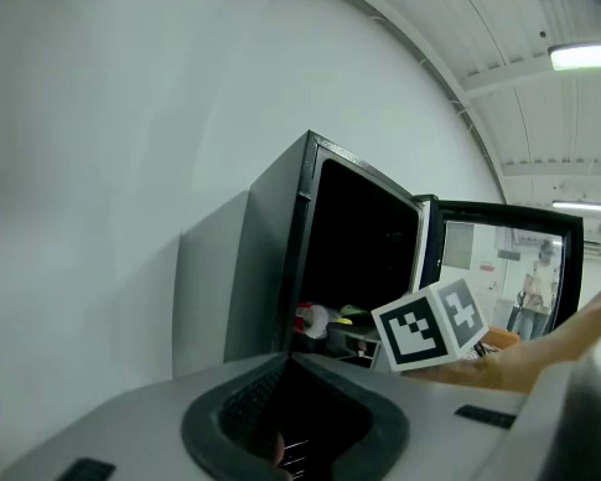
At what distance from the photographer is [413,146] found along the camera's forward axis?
1044 millimetres

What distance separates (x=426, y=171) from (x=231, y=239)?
4.228 feet

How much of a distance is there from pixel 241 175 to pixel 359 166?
0.376m

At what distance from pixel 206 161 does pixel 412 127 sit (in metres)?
1.252

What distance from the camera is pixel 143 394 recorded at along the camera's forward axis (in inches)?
1.65

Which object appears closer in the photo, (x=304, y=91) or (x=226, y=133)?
(x=226, y=133)

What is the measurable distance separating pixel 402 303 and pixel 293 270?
6.12 inches

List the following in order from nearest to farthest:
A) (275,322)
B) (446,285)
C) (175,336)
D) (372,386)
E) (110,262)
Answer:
1. (372,386)
2. (446,285)
3. (275,322)
4. (110,262)
5. (175,336)

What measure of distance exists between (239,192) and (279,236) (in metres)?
0.337

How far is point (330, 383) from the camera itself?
67 mm

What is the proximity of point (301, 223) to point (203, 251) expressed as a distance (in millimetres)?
371

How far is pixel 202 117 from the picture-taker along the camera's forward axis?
453 mm

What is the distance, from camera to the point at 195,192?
0.489 meters

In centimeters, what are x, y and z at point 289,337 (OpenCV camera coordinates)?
(-1.6, 15.0, 26.3)

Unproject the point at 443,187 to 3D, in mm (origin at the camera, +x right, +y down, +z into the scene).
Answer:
(1086, -422, 1253)

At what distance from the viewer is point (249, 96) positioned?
566 mm

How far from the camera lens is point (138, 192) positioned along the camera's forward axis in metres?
0.367

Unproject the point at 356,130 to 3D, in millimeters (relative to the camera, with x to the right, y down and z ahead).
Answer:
(259, -507, 802)

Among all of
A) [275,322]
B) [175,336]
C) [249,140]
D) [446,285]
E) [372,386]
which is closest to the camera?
[372,386]

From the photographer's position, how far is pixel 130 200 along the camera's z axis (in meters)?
0.356

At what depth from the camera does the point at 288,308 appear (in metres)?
0.263

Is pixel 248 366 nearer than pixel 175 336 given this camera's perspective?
Yes
